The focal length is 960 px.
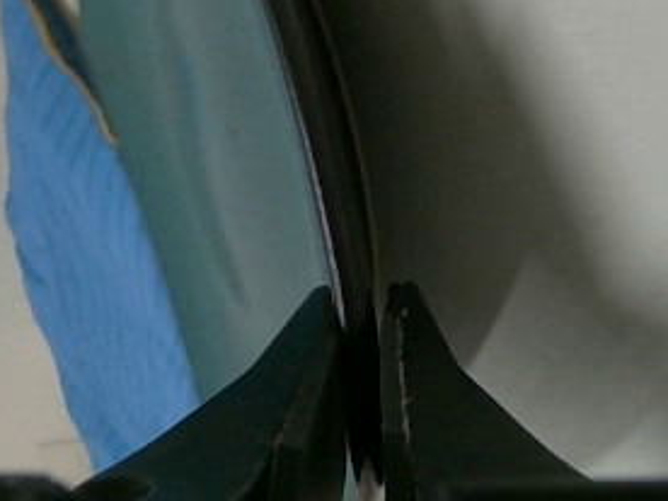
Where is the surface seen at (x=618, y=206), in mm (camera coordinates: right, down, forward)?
(42, -6, 137)

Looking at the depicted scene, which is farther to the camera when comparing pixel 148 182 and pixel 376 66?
pixel 148 182

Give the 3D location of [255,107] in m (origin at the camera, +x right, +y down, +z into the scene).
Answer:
(-0.015, -0.028, 0.186)

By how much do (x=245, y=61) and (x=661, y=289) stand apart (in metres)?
0.09

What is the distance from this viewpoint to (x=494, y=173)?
0.16 m

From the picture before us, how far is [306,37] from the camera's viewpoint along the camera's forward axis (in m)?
0.15

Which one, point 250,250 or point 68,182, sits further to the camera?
point 68,182

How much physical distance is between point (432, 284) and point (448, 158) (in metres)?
0.03

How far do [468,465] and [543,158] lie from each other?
0.08 metres

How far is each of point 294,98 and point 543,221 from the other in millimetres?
46

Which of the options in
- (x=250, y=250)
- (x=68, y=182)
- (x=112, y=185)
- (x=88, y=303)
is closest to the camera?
(x=250, y=250)

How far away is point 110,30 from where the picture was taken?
0.869ft

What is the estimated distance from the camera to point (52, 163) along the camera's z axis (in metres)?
0.46

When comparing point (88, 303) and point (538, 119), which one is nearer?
point (538, 119)

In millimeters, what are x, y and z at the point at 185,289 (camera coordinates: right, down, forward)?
(-46, 12, 303)

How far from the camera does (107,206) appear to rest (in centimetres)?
39.7

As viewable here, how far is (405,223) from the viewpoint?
7.84 inches

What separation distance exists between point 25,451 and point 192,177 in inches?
31.66

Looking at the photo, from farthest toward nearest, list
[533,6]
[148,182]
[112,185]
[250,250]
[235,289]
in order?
[112,185]
[148,182]
[235,289]
[250,250]
[533,6]

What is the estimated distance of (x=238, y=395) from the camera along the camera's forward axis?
99mm

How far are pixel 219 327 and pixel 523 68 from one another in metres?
0.15

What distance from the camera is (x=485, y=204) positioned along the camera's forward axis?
0.558 feet

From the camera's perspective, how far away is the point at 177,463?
82 mm
